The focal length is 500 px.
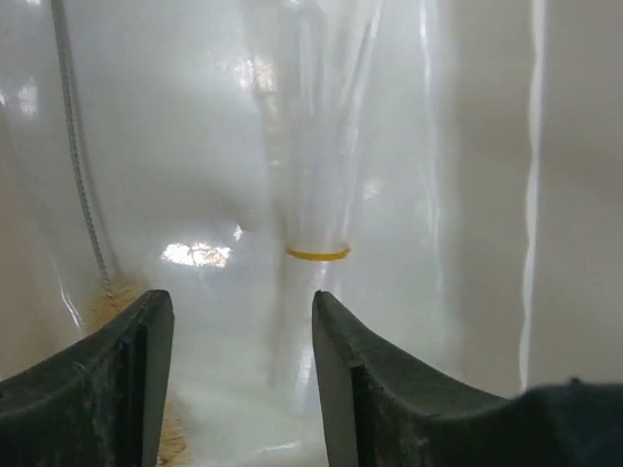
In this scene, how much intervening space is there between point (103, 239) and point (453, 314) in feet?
0.51

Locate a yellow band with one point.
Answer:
(318, 256)

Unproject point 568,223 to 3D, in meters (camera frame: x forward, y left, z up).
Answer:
(0.162, -0.079, 0.003)

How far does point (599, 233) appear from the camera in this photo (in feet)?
0.50

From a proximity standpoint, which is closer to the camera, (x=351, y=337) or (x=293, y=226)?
(x=351, y=337)

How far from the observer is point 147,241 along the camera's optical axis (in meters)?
0.18

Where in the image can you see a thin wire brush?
[69,96]

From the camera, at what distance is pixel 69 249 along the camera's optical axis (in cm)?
17.4

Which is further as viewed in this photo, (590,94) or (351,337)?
(590,94)

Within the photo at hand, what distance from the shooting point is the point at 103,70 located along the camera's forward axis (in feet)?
0.52

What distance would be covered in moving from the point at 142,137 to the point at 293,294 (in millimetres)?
87

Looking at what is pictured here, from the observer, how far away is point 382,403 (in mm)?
68

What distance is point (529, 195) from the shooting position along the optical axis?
0.17m

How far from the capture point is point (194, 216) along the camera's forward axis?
18.3 centimetres

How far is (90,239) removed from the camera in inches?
6.88

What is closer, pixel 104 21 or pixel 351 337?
pixel 351 337

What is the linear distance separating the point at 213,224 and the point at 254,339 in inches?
2.17

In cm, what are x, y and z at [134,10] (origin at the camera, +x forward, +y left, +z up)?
(15.4, 5.7, 7.1)

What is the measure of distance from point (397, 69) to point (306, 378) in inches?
5.31
